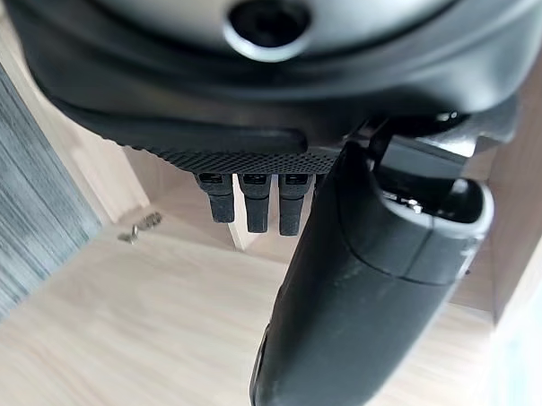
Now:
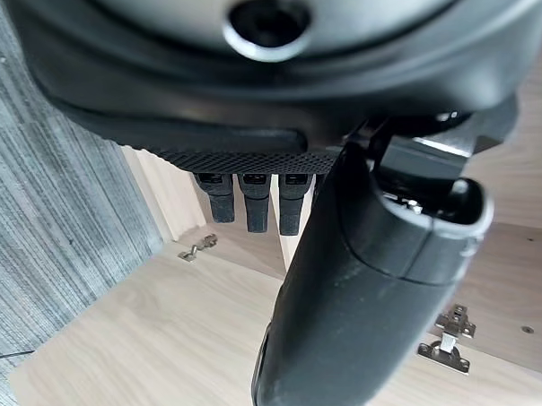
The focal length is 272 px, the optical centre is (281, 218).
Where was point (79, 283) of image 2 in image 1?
[4, 278]
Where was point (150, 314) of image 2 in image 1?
[89, 302]
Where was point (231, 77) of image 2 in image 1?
on the gripper
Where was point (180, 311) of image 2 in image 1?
[123, 295]
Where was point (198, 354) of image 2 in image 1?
[144, 336]
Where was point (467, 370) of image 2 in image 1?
hidden
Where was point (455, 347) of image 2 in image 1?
hidden
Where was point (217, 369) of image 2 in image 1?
[166, 349]
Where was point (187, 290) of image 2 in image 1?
[129, 273]
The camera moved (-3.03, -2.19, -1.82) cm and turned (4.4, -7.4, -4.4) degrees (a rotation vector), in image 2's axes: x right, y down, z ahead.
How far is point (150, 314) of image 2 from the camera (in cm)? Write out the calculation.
In image 1: (89, 302)
Lens distortion: small
Corrected for the turn = (89, 302) rotated by (-4.4, 7.4, 4.4) degrees = (128, 305)
Shift in x = 128 − 150 = -22 px
Pixels from centre = 128 − 281 = -153 px
Depth = (focal length × move right − pixels from centre × move ahead) / shift = (272 × (-3.03) − (-153) × (-1.82)) / (-22) = (-824.16 − 278.46) / (-22) = -1102.62 / (-22) = 50.1 cm
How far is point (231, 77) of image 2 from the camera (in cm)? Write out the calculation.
In image 1: it moves with the camera, so can't triangulate
Estimated depth ≈ 5.0 cm
